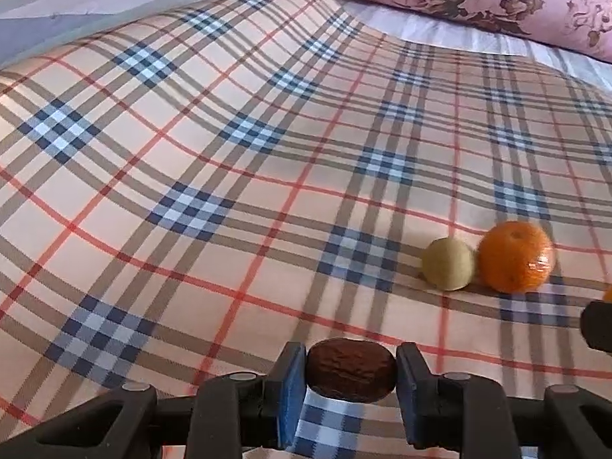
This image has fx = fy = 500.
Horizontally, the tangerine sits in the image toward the right.
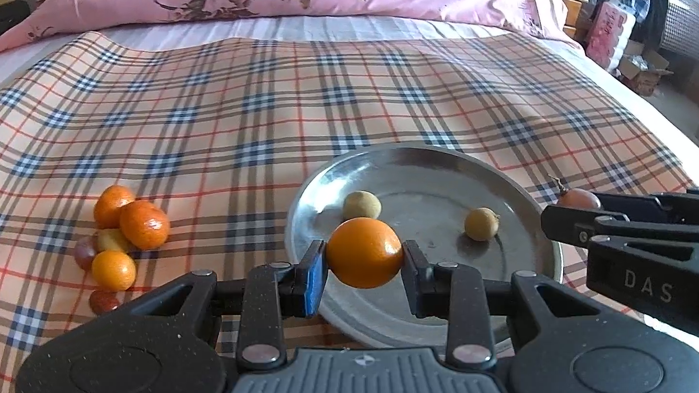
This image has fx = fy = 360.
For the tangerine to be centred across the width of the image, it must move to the right.
